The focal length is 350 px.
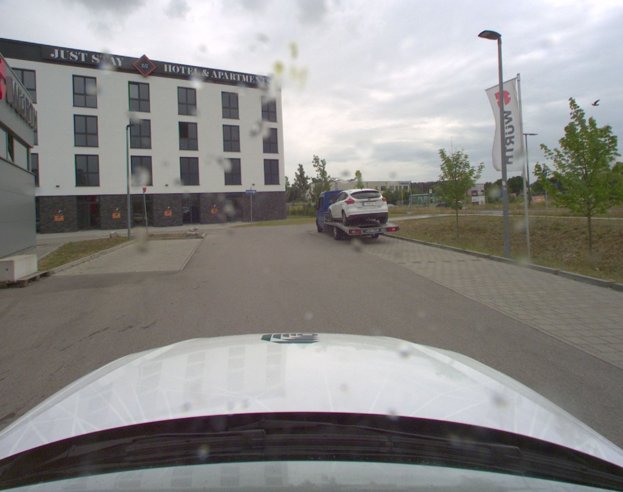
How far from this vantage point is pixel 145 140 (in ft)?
92.5

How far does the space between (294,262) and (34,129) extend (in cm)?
1348

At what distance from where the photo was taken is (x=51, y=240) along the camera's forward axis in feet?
64.3

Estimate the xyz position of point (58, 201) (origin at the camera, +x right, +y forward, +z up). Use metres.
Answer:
(-19.70, 25.11, 3.35)

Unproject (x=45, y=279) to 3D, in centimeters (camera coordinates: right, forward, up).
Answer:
(-609, 754, -75)

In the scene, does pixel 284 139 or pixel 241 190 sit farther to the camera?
pixel 284 139

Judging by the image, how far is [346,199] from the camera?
13963 millimetres

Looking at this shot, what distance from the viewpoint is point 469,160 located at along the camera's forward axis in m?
17.0

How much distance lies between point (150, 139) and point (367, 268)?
26.8 metres

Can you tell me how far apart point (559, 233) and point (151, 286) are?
16.7 meters

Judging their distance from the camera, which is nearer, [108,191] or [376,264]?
[376,264]

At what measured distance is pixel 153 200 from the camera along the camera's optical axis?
28.7 meters

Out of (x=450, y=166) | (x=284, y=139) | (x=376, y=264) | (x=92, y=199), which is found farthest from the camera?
(x=284, y=139)

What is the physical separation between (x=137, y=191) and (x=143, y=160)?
281 centimetres

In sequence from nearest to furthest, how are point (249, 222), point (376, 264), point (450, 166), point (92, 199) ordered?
point (376, 264), point (450, 166), point (92, 199), point (249, 222)

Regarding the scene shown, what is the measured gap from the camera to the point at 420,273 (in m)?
7.82

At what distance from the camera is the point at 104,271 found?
8.55 metres

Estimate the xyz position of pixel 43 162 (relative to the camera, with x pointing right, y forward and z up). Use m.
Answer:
(-20.58, 24.29, 6.21)

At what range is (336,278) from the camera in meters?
7.40

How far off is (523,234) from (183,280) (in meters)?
16.4

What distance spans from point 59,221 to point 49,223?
2.18 ft

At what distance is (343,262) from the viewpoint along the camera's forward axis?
933cm

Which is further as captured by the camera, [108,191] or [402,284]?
[108,191]
